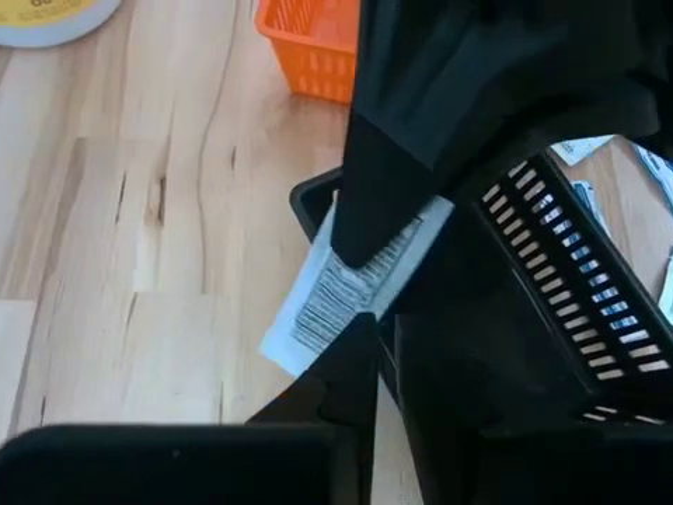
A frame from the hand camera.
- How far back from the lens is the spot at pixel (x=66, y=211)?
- 23.9 cm
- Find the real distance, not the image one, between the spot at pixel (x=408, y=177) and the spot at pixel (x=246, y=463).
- 7.6 cm
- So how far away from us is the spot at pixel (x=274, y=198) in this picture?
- 24.6 cm
